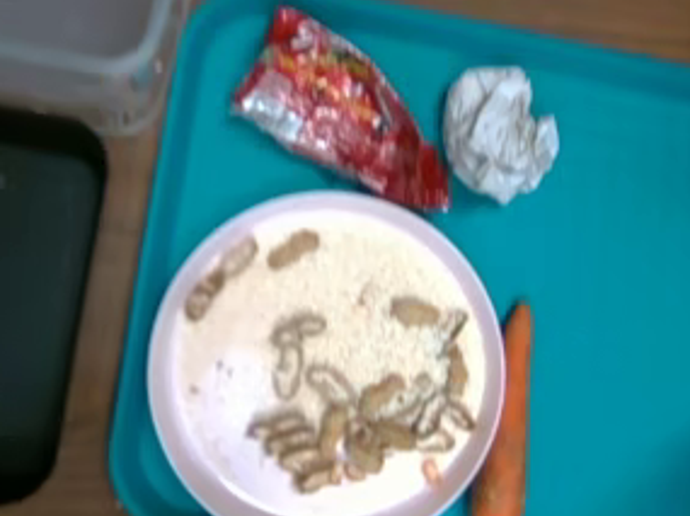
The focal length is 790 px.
### Is the red snack wrapper too wide to fit in a gripper that opens to 90 millimetres? Reply YES or NO.
NO

### Getting the teal tray at (635, 243) to the red snack wrapper means moving it which way on screen, right or left?
left

### Say whether the teal tray at (635, 243) appears up or down from the red snack wrapper in the image.
down

